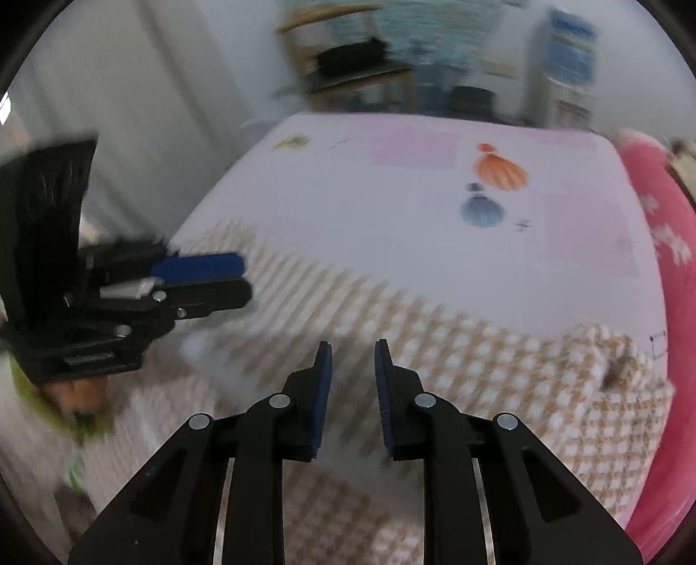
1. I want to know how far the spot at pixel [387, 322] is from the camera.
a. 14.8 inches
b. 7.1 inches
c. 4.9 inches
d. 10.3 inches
b
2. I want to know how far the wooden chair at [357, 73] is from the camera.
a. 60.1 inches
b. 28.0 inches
b
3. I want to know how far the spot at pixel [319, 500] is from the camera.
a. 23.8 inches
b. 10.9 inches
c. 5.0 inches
c
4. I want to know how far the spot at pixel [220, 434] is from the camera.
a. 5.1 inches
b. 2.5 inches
b
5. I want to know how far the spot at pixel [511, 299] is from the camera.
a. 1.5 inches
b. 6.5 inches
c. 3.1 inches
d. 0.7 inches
b
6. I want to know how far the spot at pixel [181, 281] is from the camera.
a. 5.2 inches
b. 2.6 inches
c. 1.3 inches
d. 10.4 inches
a
